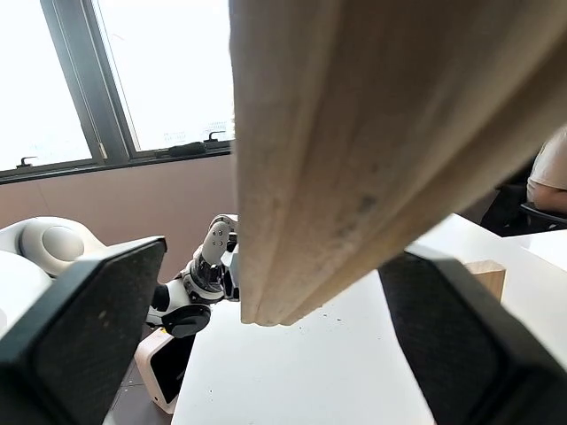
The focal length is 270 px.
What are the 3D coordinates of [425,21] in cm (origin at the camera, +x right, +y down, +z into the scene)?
(3.2, -4.4, 5.7)

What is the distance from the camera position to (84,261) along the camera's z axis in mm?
72

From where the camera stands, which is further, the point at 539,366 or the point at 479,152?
the point at 479,152

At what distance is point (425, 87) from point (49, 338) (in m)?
0.097

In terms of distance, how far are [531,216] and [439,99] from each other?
1.382 m

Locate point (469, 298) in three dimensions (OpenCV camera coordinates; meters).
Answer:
(0.044, 0.016, 0.062)

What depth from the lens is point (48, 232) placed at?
10.03 inches

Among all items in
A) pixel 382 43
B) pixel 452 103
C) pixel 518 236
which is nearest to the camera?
pixel 382 43

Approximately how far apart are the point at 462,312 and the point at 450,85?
53 millimetres

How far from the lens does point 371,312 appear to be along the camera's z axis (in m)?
0.516

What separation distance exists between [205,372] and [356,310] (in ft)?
0.974

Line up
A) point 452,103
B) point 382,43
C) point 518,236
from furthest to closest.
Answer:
point 518,236 > point 452,103 > point 382,43

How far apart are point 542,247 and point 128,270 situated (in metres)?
0.882

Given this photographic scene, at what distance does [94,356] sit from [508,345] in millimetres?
89

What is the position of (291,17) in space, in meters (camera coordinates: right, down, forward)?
(0.003, -0.039, 0.049)

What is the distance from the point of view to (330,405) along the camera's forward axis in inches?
14.51

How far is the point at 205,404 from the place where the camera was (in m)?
0.393

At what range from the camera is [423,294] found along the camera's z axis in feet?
0.243

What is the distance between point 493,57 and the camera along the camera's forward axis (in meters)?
0.062

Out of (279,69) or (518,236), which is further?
(518,236)

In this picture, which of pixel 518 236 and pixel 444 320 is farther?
pixel 518 236

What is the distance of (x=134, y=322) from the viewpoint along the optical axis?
0.079 metres

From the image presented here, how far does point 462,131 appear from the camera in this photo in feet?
0.216
